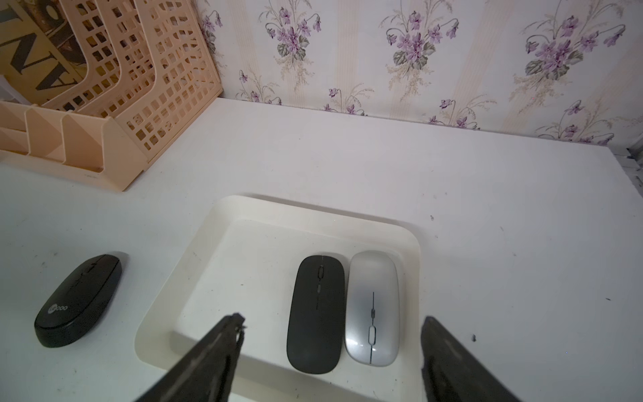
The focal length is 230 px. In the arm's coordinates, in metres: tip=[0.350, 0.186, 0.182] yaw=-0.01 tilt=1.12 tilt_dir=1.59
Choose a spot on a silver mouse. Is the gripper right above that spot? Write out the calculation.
Silver mouse: at (373, 293)
Where the gripper would land: (332, 361)
Offset right in the picture ≈ 0.046 m
Offset up in the picture ≈ 0.058 m
Picture right, in the arm's axes = (cos(yaw), sin(yaw)) = (cos(-0.01), sin(-0.01)) = (1.000, -0.010)
Picture up, in the arm's axes = (-sin(yaw), cos(yaw)) = (0.010, 1.000)
Move = offset right × picture right + offset up × picture up = 0.046 × (1.000, -0.010) + 0.058 × (0.010, 1.000) = (0.047, 0.058) m
Goal = tip + move = (0.350, 0.186) + (0.047, 0.058) = (0.397, 0.244) m
Distance to move = √(0.047² + 0.058²) = 0.075 m
Lined up (within 0.02 m)? 0.075 ≥ 0.02, so no
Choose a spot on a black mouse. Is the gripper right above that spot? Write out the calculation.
Black mouse: at (72, 310)
Where the gripper would land: (332, 361)
Offset right in the picture ≈ -0.284 m
Offset up in the picture ≈ 0.039 m
Picture right, in the arm's axes = (cos(yaw), sin(yaw)) = (cos(-0.01), sin(-0.01)) = (1.000, -0.010)
Picture up, in the arm's axes = (-sin(yaw), cos(yaw)) = (0.010, 1.000)
Move = offset right × picture right + offset up × picture up = -0.284 × (1.000, -0.010) + 0.039 × (0.010, 1.000) = (-0.284, 0.042) m
Goal = tip + move = (0.350, 0.186) + (-0.284, 0.042) = (0.066, 0.228) m
Distance to move = √((-0.284)² + 0.042²) = 0.287 m
Lined up (within 0.02 m)? 0.287 ≥ 0.02, so no
